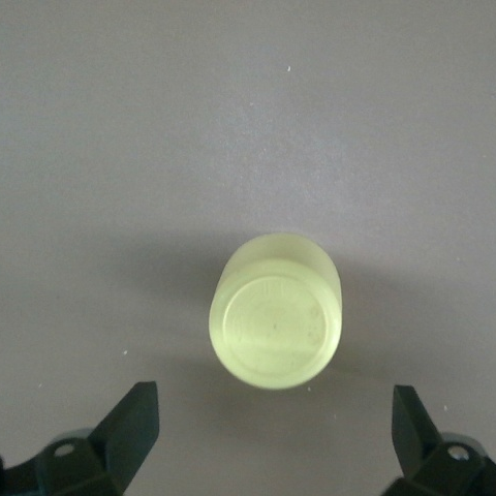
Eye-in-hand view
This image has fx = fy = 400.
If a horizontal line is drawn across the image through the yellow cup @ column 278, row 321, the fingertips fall below it.
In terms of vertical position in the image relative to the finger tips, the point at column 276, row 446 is further down.
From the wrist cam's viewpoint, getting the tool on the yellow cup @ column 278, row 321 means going up.
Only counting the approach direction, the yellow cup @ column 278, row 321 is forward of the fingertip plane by 0.2 inches.
